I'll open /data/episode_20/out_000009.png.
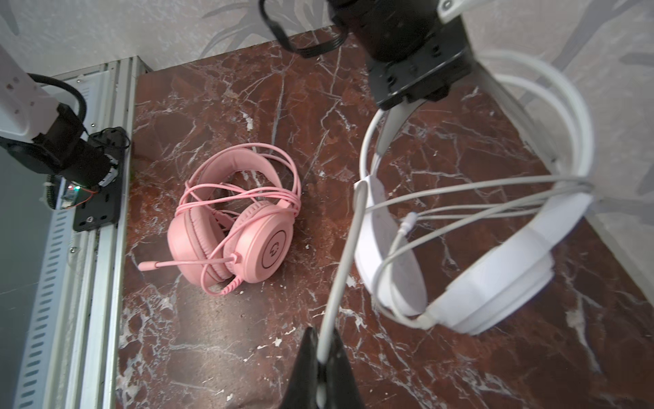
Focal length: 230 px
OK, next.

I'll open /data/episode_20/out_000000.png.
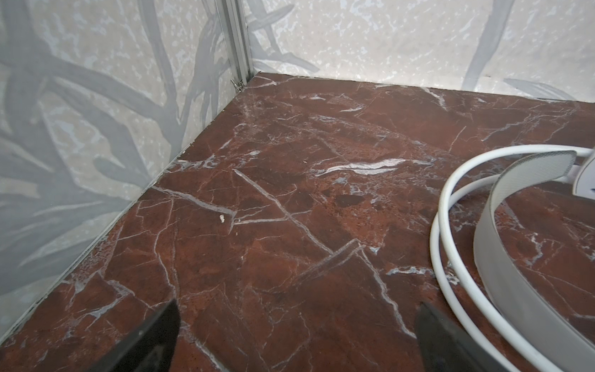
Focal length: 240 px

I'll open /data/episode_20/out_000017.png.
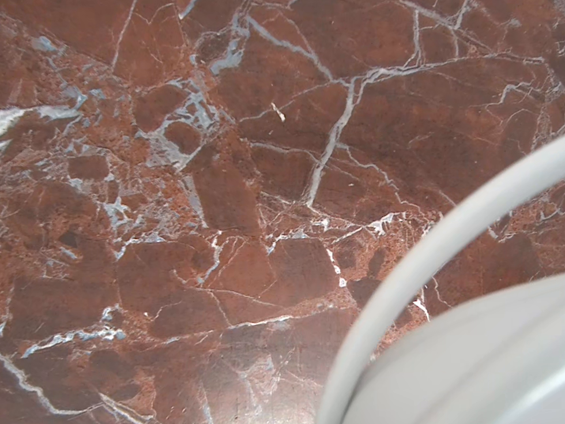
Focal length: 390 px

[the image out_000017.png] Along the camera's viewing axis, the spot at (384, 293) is 7.5 cm out.
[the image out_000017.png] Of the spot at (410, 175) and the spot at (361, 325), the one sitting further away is the spot at (410, 175).
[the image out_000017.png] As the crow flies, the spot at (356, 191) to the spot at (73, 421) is 22.3 cm.
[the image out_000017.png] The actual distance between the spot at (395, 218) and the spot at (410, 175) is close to 3.0 cm.
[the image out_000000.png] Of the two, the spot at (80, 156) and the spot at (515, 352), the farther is the spot at (80, 156).
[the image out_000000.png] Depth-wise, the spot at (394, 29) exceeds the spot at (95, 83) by 11.4 cm.
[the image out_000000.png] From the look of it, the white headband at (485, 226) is 16.6 cm from the camera.
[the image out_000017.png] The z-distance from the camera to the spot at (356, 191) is 26.4 cm.
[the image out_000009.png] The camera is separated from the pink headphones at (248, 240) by 26.5 cm.
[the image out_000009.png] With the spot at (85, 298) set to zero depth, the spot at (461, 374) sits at -6.5 cm.
